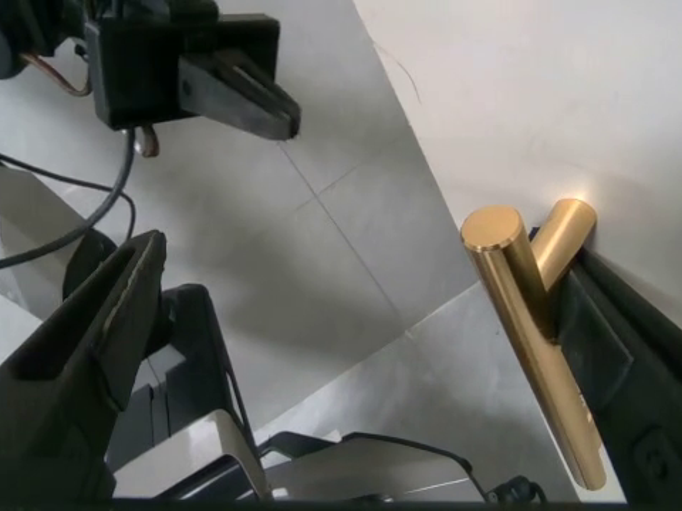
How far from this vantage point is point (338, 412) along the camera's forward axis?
35.07 inches

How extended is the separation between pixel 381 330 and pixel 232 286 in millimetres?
285

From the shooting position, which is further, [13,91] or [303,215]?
[303,215]

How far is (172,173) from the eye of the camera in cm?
58.0

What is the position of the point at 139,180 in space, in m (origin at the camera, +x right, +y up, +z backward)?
(-0.258, 0.096, -0.578)

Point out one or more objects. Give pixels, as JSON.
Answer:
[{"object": "handle", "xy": [534, 341]}]

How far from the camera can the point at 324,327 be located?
31.47 inches

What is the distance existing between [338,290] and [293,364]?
182mm

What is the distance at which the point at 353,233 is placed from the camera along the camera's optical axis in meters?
0.70

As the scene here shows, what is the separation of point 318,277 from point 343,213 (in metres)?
0.12

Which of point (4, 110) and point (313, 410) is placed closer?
point (4, 110)

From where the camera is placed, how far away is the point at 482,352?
842 millimetres

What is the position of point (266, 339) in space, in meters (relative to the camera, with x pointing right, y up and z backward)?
(-0.128, -0.145, -0.789)

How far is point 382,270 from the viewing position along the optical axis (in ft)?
2.48

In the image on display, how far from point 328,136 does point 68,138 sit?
0.32 metres

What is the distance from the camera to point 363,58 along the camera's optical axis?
552 mm

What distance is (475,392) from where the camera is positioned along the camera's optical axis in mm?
803

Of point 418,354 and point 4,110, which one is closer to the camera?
point 4,110
